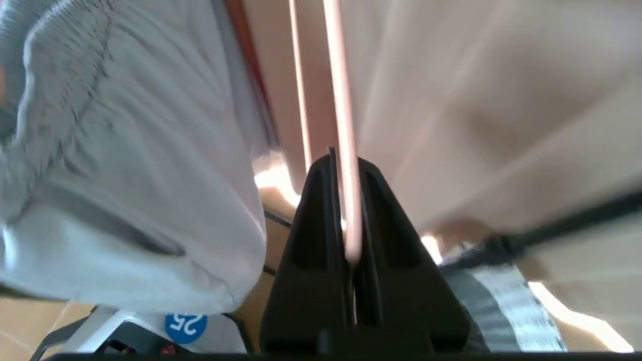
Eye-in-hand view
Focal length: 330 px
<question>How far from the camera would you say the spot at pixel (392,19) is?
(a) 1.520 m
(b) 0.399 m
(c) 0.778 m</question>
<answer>(b) 0.399 m</answer>
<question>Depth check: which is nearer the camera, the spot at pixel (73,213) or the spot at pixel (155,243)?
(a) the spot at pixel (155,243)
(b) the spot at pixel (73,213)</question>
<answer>(b) the spot at pixel (73,213)</answer>
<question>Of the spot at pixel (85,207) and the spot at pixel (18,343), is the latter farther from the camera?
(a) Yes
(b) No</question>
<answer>(a) Yes</answer>
